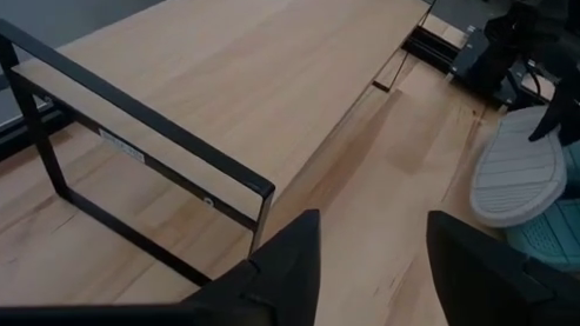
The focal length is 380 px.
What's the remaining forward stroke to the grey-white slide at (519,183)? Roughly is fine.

About 31 cm along the axis.

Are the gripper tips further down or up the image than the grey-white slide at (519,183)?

The gripper tips are further down in the image.

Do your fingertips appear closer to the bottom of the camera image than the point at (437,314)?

No.

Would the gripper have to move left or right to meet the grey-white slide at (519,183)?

Right, no doubt.

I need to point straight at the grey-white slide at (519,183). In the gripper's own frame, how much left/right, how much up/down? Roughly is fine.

Move 19 cm right and 11 cm down.

